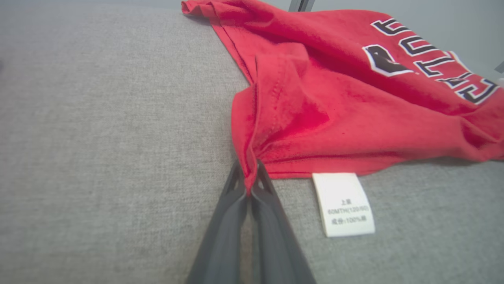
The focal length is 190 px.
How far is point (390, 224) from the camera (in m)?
0.10
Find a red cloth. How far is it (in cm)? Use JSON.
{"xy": [341, 111], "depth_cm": 13.6}
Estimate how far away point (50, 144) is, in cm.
9.1
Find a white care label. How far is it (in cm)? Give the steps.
Location: (343, 203)
Opposite edges: (337, 173), (351, 235)
Span in the image = √((351 − 337)² + (235 − 173)²) = 64 px
True span ≈ 3.3 cm
Depth = focal length × true span / span in the image = 190 × 3.3 / 64 = 9.8 cm
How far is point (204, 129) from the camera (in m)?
0.11
